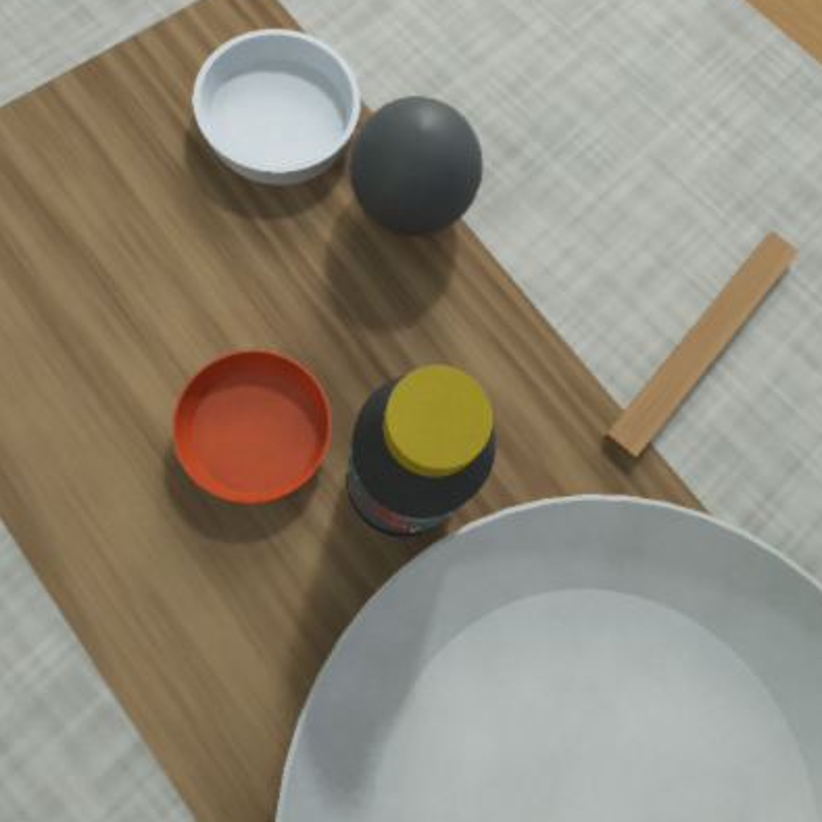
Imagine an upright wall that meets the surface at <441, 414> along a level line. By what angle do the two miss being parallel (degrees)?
About 90 degrees
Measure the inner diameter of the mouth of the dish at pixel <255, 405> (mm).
About 61 mm
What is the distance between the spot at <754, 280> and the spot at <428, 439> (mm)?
About 216 mm
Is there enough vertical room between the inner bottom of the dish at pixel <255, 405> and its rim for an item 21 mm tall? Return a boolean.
False
